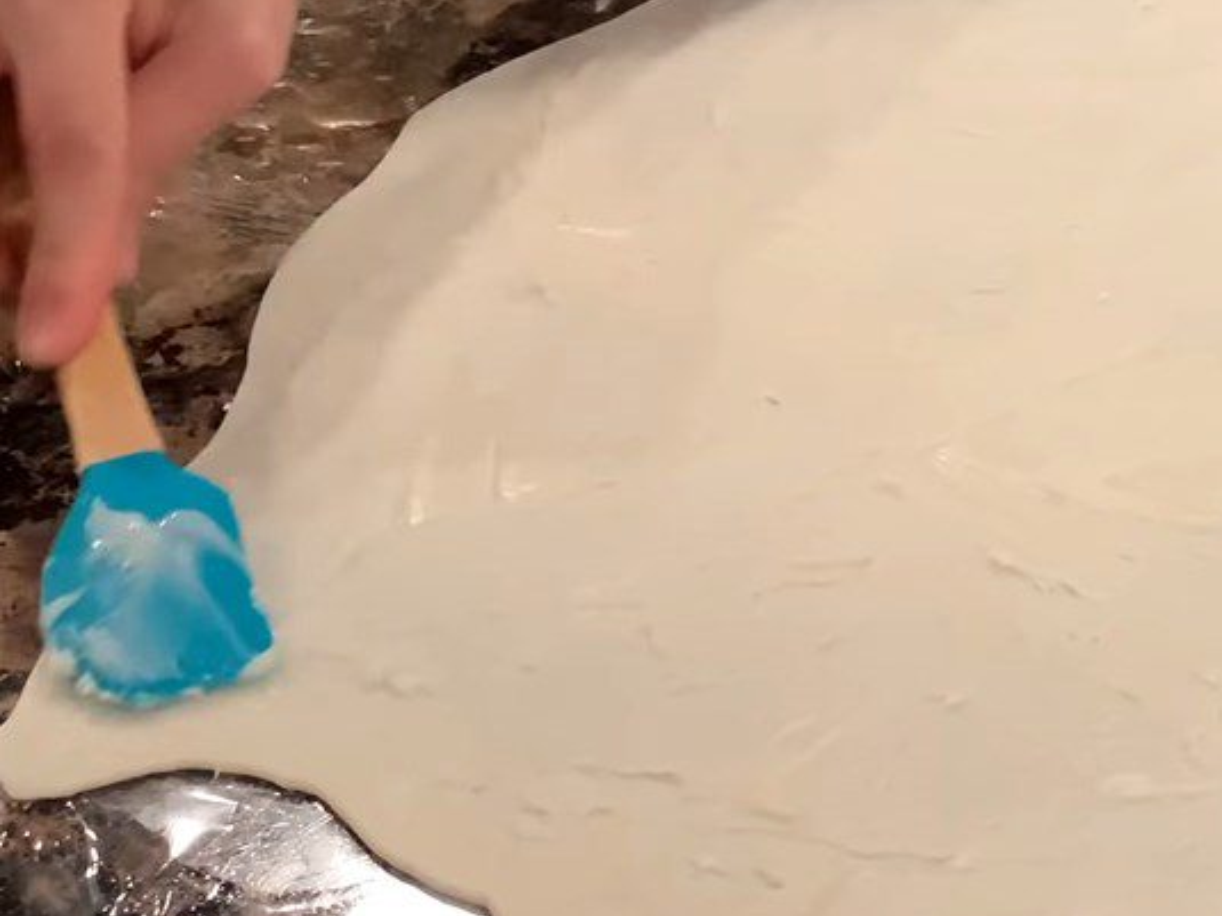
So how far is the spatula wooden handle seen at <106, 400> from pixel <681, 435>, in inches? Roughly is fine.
roughly 6 inches
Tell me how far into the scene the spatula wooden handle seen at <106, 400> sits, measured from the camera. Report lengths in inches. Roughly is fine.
roughly 29 inches
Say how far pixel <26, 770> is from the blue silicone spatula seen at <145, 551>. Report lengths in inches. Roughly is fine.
roughly 2 inches
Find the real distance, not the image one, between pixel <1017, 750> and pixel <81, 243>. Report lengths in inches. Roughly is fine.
roughly 10 inches
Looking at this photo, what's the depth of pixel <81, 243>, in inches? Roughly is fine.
roughly 29 inches
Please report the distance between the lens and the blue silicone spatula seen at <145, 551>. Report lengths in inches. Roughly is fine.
roughly 28 inches
